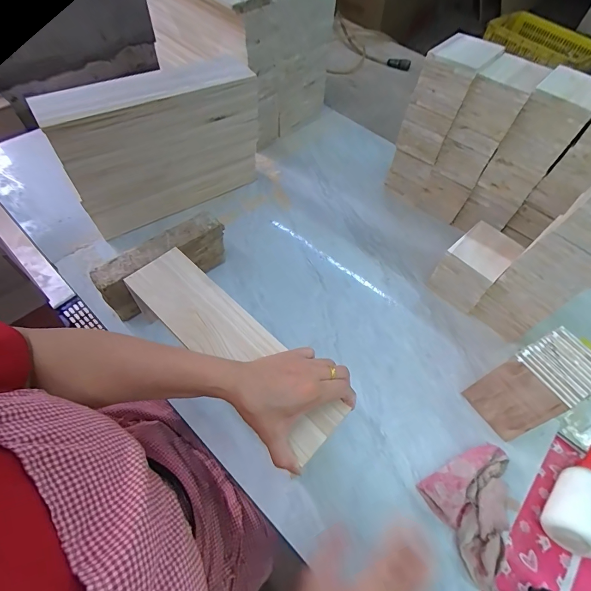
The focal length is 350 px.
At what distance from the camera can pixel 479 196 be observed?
677 mm

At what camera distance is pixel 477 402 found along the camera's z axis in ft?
1.721

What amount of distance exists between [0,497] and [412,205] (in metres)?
0.788

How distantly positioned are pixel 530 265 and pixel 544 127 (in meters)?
0.235

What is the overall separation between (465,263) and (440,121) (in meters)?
0.273

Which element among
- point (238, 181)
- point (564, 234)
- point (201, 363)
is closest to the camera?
point (201, 363)

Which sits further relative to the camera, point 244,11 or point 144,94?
point 244,11

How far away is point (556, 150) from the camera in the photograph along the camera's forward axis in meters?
0.555

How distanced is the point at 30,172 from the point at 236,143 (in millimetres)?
622

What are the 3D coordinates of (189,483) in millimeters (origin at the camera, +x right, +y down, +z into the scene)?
(-147, 260, 479)

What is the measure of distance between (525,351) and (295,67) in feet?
2.401

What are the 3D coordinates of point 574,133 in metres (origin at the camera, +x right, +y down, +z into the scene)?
(0.425, -0.247, 0.527)

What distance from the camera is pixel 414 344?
594mm

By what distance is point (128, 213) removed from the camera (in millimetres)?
643

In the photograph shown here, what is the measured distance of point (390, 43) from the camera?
1.211 metres

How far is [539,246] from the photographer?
0.484m

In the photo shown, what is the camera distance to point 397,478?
47.6 cm

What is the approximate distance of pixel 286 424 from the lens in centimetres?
36.4

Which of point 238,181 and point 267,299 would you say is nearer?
point 267,299

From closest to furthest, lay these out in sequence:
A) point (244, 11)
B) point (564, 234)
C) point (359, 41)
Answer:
point (564, 234), point (244, 11), point (359, 41)

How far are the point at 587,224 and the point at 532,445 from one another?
1.042ft

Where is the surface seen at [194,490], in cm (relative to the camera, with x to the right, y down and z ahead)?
(-13.9, 26.9, 47.6)

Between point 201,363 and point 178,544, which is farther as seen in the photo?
point 201,363
